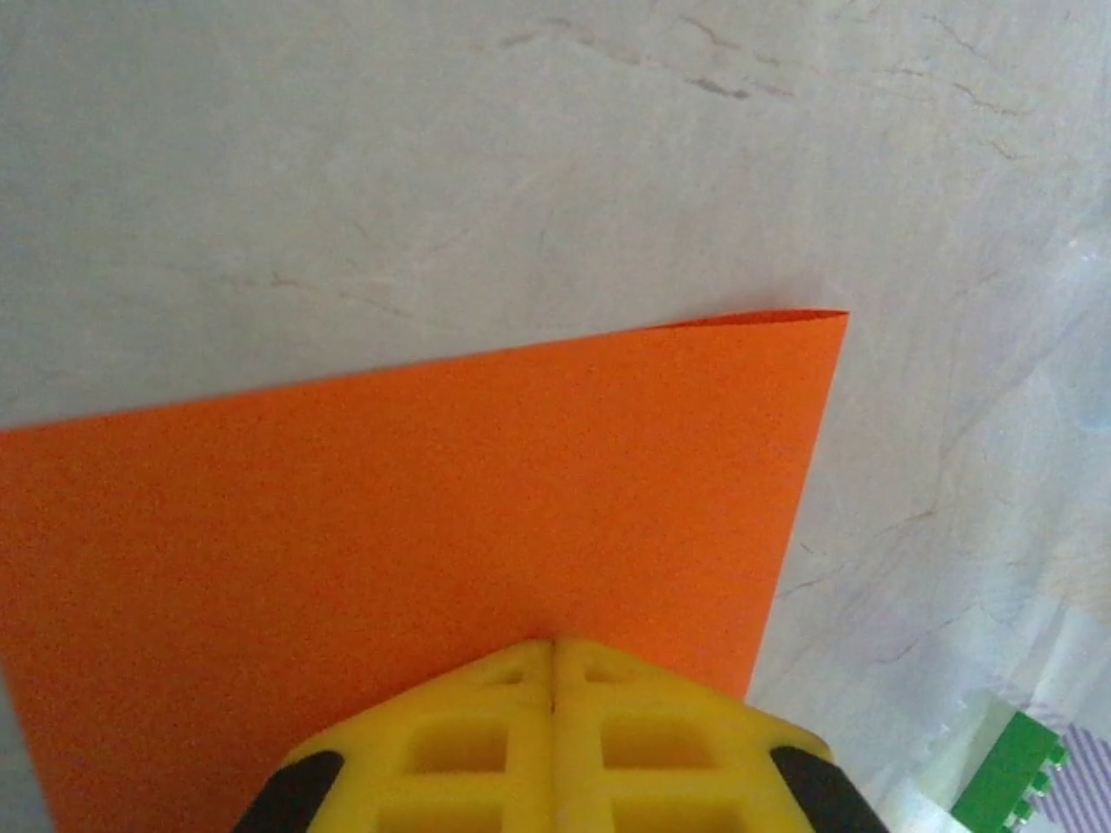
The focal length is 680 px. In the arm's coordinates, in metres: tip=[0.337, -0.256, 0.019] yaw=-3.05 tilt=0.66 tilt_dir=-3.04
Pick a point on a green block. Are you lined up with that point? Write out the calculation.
Green block: at (993, 802)
Where the gripper would land, going straight down: (544, 669)
Gap right in the image ≈ 0.262 m
Gap up in the image ≈ -0.244 m
Image right, in the arm's axes = (cos(yaw), sin(yaw)) = (cos(-3.05), sin(-3.05)) = (-0.996, -0.091)
Image up, in the arm's axes = (-sin(yaw), cos(yaw)) = (0.091, -0.996)
Move = gap right × image right + gap up × image up = 0.262 × (-0.996, -0.091) + (-0.244) × (0.091, -0.996) = (-0.283, 0.219) m
New position = tip + move = (0.337, -0.256) + (-0.283, 0.219) = (0.054, -0.037) m
Distance to move = √((-0.283)² + 0.219²) = 0.358 m
Lined up (within 0.02 m)? 0.358 ≥ 0.02, so no
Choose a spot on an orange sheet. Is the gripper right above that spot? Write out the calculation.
Orange sheet: at (233, 571)
Where the gripper would land, going straight down: (544, 669)
Gap right in the image ≈ -0.034 m
Gap up in the image ≈ 0.033 m
Image right, in the arm's axes = (cos(yaw), sin(yaw)) = (cos(-3.05), sin(-3.05)) = (-0.996, -0.091)
Image up, in the arm's axes = (-sin(yaw), cos(yaw)) = (0.091, -0.996)
Move = gap right × image right + gap up × image up = -0.034 × (-0.996, -0.091) + 0.033 × (0.091, -0.996) = (0.037, -0.030) m
New position = tip + move = (0.337, -0.256) + (0.037, -0.030) = (0.374, -0.286) m
Distance to move = √(0.037² + (-0.030)²) = 0.048 m
Lined up (within 0.02 m)? 0.048 ≥ 0.02, so no
